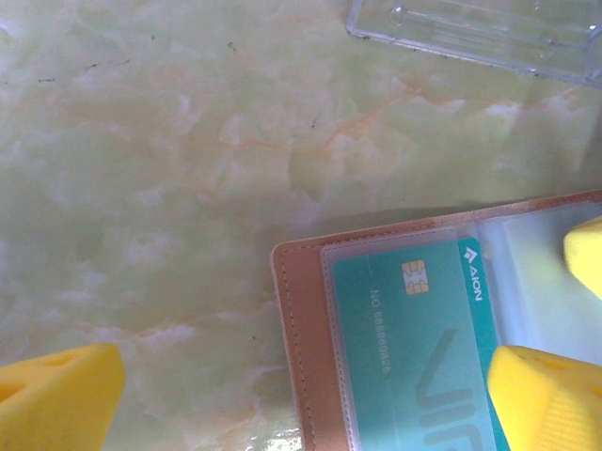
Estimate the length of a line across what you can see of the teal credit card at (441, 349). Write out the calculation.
True size ≈ 5.4 cm
Endpoints: (346, 360), (497, 343)
Size in the image = √((497 - 346)² + (360 - 343)²) = 152 px
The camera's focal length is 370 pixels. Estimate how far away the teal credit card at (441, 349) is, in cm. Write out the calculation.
Distance = focal length · true size / size in the image = 370 · 5.4 / 152 = 13.1 cm
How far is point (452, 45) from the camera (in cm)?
14.7
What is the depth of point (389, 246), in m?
0.131
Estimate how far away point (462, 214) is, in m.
0.140
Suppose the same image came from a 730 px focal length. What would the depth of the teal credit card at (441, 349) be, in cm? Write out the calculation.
Distance = focal length · true size / size in the image = 730 · 5.4 / 152 = 25.9 cm
